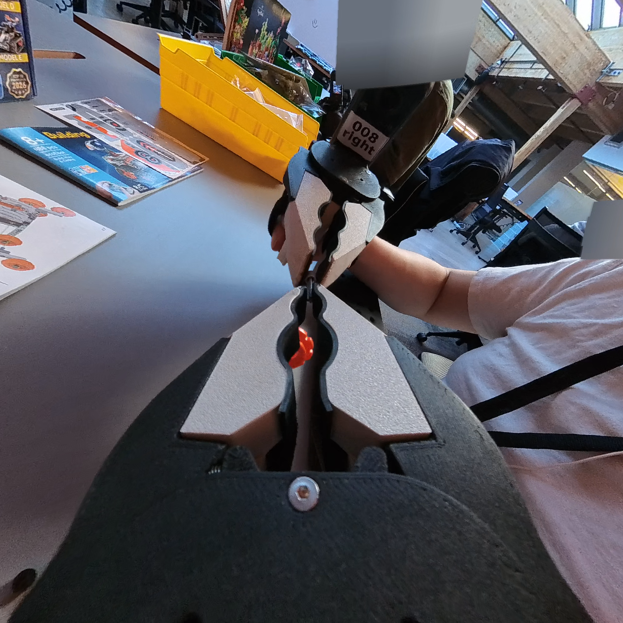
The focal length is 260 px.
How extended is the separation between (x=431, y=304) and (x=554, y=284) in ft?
0.47

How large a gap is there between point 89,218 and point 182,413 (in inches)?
11.29

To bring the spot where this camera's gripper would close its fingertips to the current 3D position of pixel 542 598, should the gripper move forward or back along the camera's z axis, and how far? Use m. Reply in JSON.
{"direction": "back", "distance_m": 0.112}

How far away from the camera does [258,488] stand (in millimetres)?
51

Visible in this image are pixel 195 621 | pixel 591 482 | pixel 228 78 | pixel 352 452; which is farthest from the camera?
pixel 228 78

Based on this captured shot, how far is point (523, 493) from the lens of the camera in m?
0.21

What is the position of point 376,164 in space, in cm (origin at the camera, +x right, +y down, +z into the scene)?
(24.4, -54.9, 97.9)

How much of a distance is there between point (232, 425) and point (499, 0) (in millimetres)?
7255

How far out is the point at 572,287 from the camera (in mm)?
285

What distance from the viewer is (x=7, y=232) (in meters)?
0.21

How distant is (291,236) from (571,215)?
22.893 feet

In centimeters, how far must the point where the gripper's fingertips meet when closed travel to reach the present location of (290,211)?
6.6

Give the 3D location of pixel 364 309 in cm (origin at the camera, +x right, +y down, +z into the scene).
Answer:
(7.3, -0.2, 36.1)

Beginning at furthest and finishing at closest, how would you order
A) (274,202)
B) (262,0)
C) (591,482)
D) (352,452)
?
(262,0) → (274,202) → (591,482) → (352,452)

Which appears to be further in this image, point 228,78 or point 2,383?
point 228,78

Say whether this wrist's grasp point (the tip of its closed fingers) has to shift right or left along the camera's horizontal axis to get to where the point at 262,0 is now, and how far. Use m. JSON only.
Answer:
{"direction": "left", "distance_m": 0.161}

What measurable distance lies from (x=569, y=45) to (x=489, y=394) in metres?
7.25

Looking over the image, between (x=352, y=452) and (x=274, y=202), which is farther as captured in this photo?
(x=274, y=202)

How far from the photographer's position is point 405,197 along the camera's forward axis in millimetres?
1182

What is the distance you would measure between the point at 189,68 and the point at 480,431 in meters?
0.63

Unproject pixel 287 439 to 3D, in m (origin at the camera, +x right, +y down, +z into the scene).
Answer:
(-0.019, 0.105, 0.213)

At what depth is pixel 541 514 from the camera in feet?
0.63

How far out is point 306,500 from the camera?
0.05 m

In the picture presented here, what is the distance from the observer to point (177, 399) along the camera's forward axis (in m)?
0.07

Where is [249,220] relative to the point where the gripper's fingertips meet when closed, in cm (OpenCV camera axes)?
(-9.5, -12.4, 24.6)

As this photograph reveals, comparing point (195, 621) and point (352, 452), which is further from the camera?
point (352, 452)

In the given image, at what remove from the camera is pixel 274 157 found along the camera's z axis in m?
0.52
